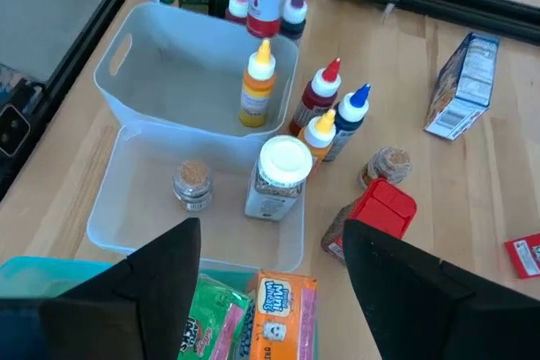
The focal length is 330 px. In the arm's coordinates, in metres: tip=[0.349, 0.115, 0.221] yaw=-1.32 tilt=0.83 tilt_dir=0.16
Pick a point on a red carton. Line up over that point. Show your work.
Red carton: pixel (538, 250)
Where the gripper would land: (243, 285)
Error right in the picture ~ 0.321 m
Error up in the picture ~ 0.053 m
Picture right, in the arm's axes = (cos(yaw), sin(yaw)) = (cos(-1.32), sin(-1.32)) = (0.248, -0.969)
Picture up, in the arm's axes = (-sin(yaw), cos(yaw)) = (0.969, 0.248)
Move = error right * picture right + error up * picture up = 0.321 * (0.248, -0.969) + 0.053 * (0.969, 0.248) = (0.131, -0.298) m
New position = tip + move = (0.349, 0.115) + (0.131, -0.298) = (0.480, -0.183) m
Distance to move = sqrt(0.131**2 + (-0.298)**2) = 0.326 m
Lined up already (within 0.02 m)? 0.326 >= 0.02, so no
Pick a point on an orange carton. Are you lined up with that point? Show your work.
Orange carton: pixel (282, 315)
Where the gripper would land: (243, 285)
Error right in the picture ~ 0.022 m
Error up in the picture ~ -0.019 m
Picture right, in the arm's axes = (cos(yaw), sin(yaw)) = (cos(-1.32), sin(-1.32)) = (0.248, -0.969)
Picture up, in the arm's axes = (-sin(yaw), cos(yaw)) = (0.969, 0.248)
Move = error right * picture right + error up * picture up = 0.022 * (0.248, -0.969) + (-0.019) * (0.969, 0.248) = (-0.013, -0.026) m
New position = tip + move = (0.349, 0.115) + (-0.013, -0.026) = (0.336, 0.089) m
Distance to move = sqrt((-0.013)**2 + (-0.026)**2) = 0.029 m
Lined up (within 0.02 m)? 0.029 >= 0.02, so no
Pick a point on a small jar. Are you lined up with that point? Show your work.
Small jar: pixel (193, 174)
Where the gripper would land: (243, 285)
Error right in the picture ~ -0.043 m
Error up in the picture ~ 0.108 m
Picture right, in the arm's axes = (cos(yaw), sin(yaw)) = (cos(-1.32), sin(-1.32)) = (0.248, -0.969)
Picture up, in the arm's axes = (-sin(yaw), cos(yaw)) = (0.969, 0.248)
Move = error right * picture right + error up * picture up = -0.043 * (0.248, -0.969) + 0.108 * (0.969, 0.248) = (0.094, 0.068) m
New position = tip + move = (0.349, 0.115) + (0.094, 0.068) = (0.443, 0.183) m
Distance to move = sqrt(0.094**2 + 0.068**2) = 0.116 m
Lined up (within 0.02 m)? 0.116 >= 0.02, so no
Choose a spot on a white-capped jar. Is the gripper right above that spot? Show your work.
White-capped jar: pixel (284, 163)
Where the gripper would land: (243, 285)
Error right in the picture ~ 0.035 m
Error up in the picture ~ 0.099 m
Picture right, in the arm's axes = (cos(yaw), sin(yaw)) = (cos(-1.32), sin(-1.32)) = (0.248, -0.969)
Picture up, in the arm's axes = (-sin(yaw), cos(yaw)) = (0.969, 0.248)
Move = error right * picture right + error up * picture up = 0.035 * (0.248, -0.969) + 0.099 * (0.969, 0.248) = (0.105, -0.009) m
New position = tip + move = (0.349, 0.115) + (0.105, -0.009) = (0.454, 0.106) m
Distance to move = sqrt(0.105**2 + (-0.009)**2) = 0.105 m
Lined up (within 0.02 m)? 0.105 >= 0.02, so no
